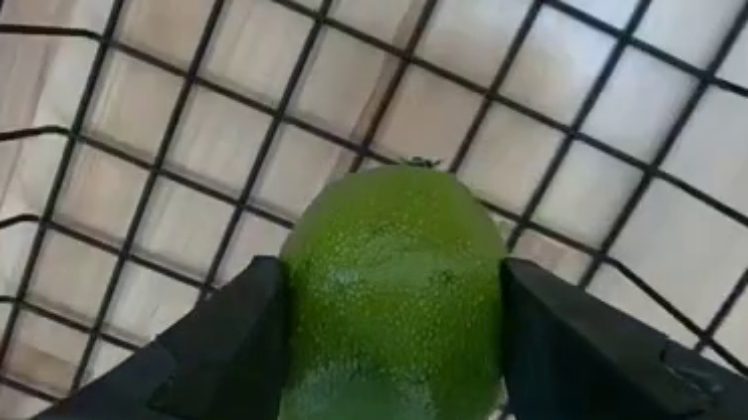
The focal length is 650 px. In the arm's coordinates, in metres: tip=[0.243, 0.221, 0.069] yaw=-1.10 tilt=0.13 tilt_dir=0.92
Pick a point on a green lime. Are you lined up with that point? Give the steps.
Green lime: at (393, 314)
Where the gripper would land: (393, 284)
Gap right in the picture: about -0.001 m
Gap up in the picture: about 0.000 m
Picture right, in the arm's axes = (cos(yaw), sin(yaw)) = (cos(-1.10), sin(-1.10)) = (0.454, -0.891)
Picture up, in the arm's axes = (-sin(yaw), cos(yaw)) = (0.891, 0.454)
Move = gap right * picture right + gap up * picture up = -0.001 * (0.454, -0.891) + 0.000 * (0.891, 0.454) = (0.000, 0.001) m
New position = tip + move = (0.243, 0.221) + (0.000, 0.001) = (0.243, 0.222) m
Length of the move = sqrt(0.000^2 + 0.001^2) = 0.001 m
Lined up (within 0.02 m)? 0.001 < 0.02, so yes
